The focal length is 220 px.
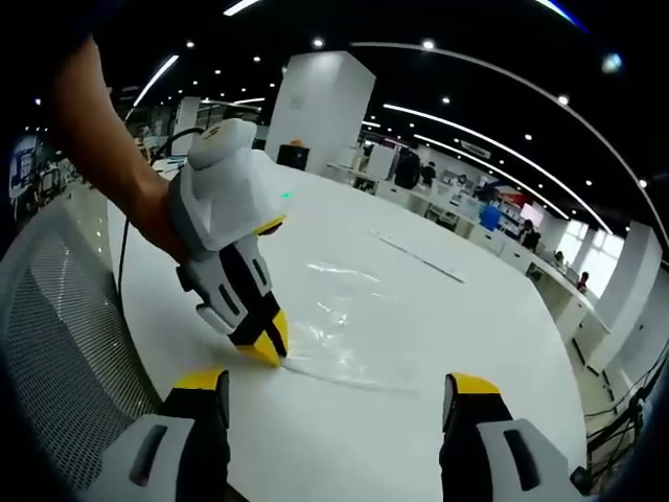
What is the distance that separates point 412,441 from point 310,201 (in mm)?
727

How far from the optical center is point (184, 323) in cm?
19.9

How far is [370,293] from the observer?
1.170 ft

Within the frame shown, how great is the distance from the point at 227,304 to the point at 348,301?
0.198 metres

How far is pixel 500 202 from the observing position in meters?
4.336

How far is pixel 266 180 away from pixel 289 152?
2.605m

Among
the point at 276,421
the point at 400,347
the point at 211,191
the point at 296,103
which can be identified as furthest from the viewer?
the point at 296,103

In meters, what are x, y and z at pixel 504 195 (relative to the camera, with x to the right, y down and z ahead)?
(4.399, -1.825, 4.273)

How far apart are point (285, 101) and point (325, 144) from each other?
0.784 m

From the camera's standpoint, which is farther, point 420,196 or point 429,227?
point 420,196

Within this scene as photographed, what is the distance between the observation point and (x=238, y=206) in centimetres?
10.8

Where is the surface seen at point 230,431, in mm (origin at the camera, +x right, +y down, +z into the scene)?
(-84, 134, 125)

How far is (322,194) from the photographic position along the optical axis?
892mm

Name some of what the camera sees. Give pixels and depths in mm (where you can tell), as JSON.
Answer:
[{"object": "clear plastic zip bag", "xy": [350, 329]}, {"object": "white table", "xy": [439, 314], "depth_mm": 358}]

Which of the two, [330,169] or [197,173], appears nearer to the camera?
[197,173]

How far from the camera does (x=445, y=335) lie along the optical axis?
0.310 meters

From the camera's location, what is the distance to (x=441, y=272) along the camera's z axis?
0.528 m

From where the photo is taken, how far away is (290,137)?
2.350 metres
